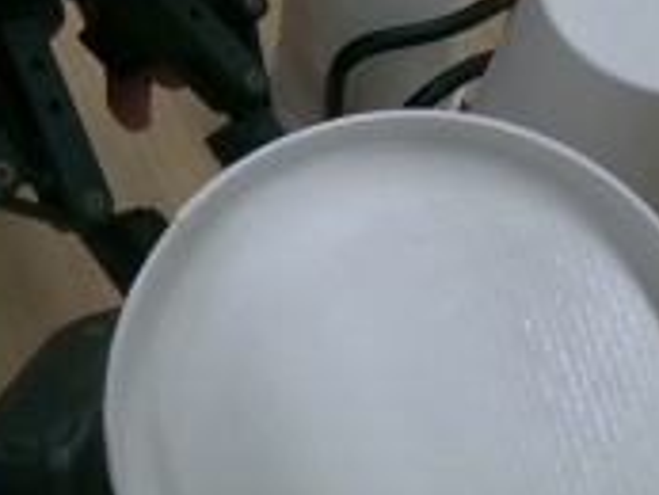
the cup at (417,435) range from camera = 75 mm
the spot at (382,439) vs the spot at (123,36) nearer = The spot at (382,439)
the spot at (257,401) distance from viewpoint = 76 mm
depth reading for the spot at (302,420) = 75 mm
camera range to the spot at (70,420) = 71 mm
